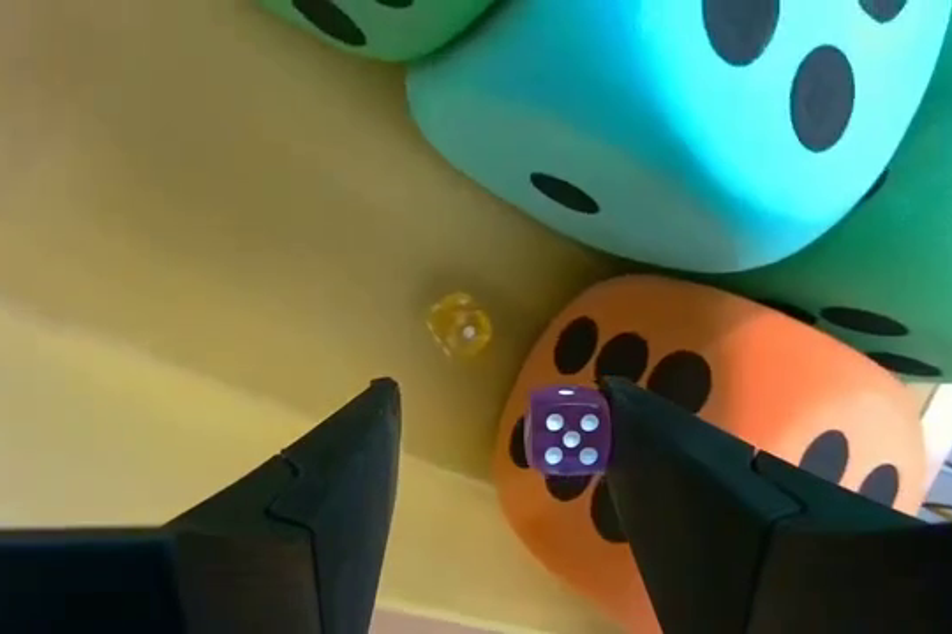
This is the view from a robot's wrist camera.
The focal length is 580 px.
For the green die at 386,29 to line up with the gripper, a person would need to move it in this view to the right.
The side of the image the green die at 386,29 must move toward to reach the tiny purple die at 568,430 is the right.
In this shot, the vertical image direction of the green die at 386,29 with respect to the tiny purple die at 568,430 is up.
